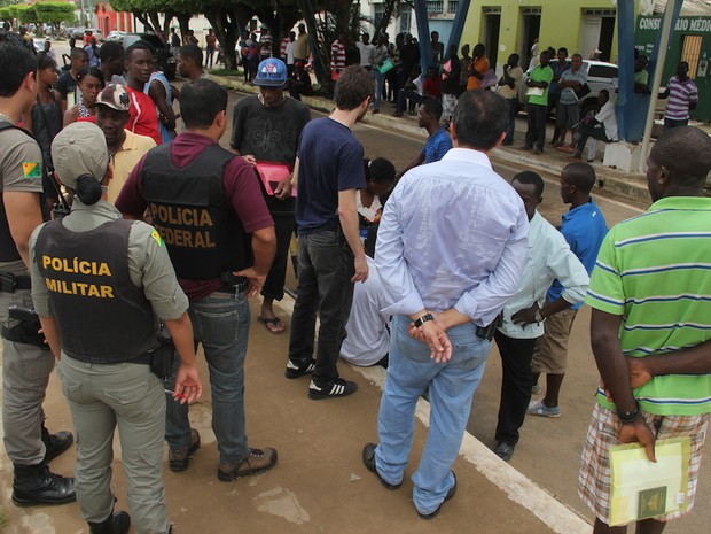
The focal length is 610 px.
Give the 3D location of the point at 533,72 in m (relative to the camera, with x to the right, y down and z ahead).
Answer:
(3.33, -3.62, 11.35)

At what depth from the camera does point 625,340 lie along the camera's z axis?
2.17m

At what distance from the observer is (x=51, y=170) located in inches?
132

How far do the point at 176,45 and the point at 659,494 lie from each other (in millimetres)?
33356

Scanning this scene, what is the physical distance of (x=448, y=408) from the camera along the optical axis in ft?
8.83

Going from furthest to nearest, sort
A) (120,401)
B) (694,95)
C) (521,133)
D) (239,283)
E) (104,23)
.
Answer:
(104,23), (521,133), (694,95), (239,283), (120,401)

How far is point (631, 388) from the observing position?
83.7 inches

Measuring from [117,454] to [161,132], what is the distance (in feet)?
9.46

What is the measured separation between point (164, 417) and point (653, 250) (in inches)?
74.4

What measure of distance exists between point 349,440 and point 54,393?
183 cm

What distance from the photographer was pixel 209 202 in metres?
2.50

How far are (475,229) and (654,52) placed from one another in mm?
9861

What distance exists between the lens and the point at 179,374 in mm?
2447

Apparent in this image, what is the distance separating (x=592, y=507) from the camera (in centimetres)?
235

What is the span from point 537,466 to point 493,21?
71.7ft

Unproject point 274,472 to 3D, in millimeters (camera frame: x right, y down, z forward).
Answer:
(-407, 1034, 3061)

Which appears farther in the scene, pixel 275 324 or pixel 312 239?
pixel 275 324

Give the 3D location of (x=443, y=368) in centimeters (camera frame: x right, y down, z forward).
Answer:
(38, 44, 266)

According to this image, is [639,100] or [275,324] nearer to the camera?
[275,324]

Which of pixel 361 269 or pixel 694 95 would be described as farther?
pixel 694 95

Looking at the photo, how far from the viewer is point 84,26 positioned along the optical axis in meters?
68.0

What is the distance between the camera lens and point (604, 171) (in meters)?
10.3

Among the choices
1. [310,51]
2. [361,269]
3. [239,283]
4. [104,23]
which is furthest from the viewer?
[104,23]
